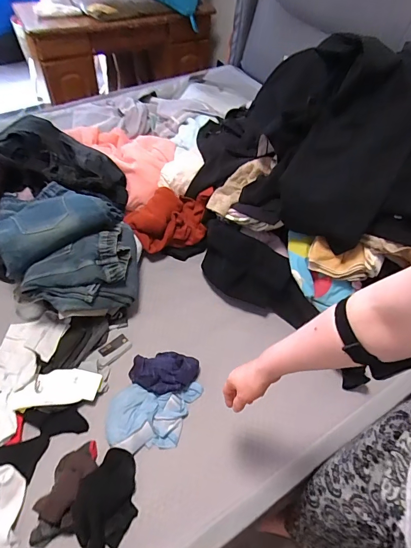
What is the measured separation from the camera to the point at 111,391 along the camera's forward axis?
35.26 inches

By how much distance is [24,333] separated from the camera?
971 millimetres

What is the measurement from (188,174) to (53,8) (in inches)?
58.86

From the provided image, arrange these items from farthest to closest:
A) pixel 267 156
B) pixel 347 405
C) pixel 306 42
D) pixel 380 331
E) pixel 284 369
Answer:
pixel 306 42 → pixel 267 156 → pixel 347 405 → pixel 284 369 → pixel 380 331

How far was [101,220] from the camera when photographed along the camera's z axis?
3.139ft

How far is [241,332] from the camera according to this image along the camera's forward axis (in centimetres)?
104.8

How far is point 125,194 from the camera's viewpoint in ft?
4.023

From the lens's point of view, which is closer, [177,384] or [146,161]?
[177,384]

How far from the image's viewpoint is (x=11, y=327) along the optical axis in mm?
988

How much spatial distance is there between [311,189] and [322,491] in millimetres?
670

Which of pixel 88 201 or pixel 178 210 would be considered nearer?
pixel 88 201

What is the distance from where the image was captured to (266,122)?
3.183 feet

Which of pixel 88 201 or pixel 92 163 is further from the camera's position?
pixel 92 163

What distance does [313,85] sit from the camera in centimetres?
85.6

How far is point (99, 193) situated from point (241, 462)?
866 millimetres

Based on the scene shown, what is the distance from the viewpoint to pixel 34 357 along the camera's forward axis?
901mm

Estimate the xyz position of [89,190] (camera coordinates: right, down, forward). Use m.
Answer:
(-0.356, -0.257, 1.124)

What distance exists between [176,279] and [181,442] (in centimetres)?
48.6

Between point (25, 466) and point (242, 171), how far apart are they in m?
0.914

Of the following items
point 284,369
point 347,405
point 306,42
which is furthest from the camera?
point 306,42

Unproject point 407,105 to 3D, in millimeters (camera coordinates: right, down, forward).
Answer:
(463, -387, 837)

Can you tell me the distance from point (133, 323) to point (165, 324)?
0.301ft

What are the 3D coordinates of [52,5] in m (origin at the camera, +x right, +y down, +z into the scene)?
(-0.800, -1.402, 1.906)
